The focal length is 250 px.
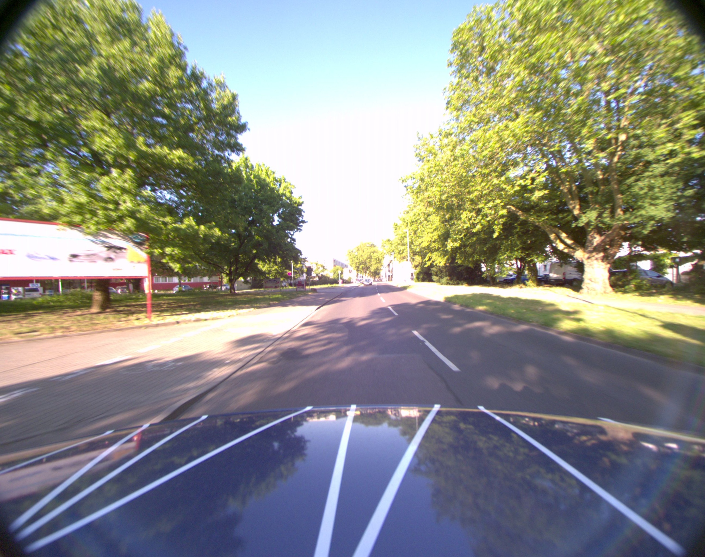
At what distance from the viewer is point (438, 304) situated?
549 inches

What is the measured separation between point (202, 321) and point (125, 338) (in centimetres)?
236

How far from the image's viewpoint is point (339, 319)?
1026 cm

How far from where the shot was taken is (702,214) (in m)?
13.3

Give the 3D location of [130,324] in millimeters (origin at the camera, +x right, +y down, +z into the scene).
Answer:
(-7993, 1563, 8869)

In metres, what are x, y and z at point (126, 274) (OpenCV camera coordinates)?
(-7.64, -0.25, 8.33)

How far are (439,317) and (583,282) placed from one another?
18.1 meters

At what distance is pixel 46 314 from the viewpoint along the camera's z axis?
11.0 meters

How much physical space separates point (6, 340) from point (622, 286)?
102 feet

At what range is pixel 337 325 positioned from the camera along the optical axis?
29.4 ft

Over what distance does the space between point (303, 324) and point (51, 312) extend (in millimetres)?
11983

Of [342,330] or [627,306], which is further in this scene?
[627,306]

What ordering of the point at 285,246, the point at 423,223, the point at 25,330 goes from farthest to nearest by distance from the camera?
the point at 423,223 > the point at 285,246 > the point at 25,330

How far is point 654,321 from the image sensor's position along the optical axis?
6.81 metres

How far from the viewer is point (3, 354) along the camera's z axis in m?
5.82

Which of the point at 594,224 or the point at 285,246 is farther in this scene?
the point at 285,246

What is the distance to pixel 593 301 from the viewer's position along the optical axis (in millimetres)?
11899

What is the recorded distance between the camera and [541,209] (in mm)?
21060

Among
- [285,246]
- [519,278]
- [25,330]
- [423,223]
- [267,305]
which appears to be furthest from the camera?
[423,223]

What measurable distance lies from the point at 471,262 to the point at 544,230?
28.8 ft

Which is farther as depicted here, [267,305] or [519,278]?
[519,278]

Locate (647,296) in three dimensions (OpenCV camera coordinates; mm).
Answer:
(16910, 885, 14273)

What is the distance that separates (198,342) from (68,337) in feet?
13.2
